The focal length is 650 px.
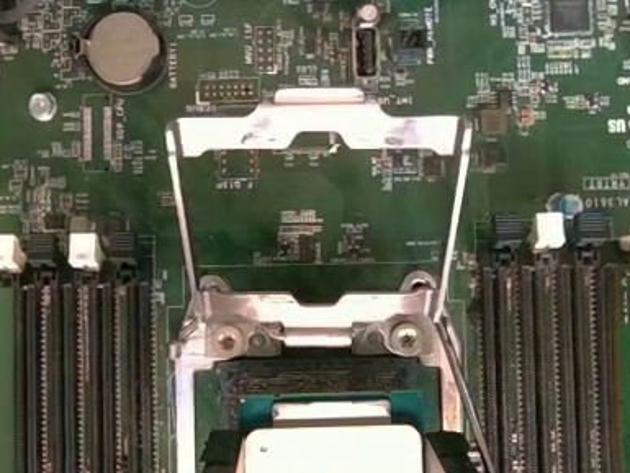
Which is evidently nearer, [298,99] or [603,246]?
[298,99]

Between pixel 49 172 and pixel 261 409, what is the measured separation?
8.6 centimetres

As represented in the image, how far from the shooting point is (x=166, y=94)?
0.578 ft

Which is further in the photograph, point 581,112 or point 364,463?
point 581,112

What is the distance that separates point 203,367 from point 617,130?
12.9 centimetres

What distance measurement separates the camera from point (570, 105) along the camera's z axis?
0.177 metres

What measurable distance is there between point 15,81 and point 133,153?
39 millimetres

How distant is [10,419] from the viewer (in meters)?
0.174

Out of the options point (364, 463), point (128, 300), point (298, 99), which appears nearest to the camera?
point (298, 99)

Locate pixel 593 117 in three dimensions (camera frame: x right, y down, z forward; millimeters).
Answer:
(76, -33, 177)

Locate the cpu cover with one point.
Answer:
[315, 130]

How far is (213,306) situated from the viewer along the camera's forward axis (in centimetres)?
16.8

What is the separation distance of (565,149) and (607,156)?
0.012 meters

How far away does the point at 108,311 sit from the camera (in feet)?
0.561

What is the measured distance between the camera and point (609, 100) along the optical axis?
0.177 metres

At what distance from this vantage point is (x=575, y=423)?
0.174 meters

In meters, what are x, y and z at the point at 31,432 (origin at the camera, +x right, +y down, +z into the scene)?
(-0.076, 0.052, 0.173)

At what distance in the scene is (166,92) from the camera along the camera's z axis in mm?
176
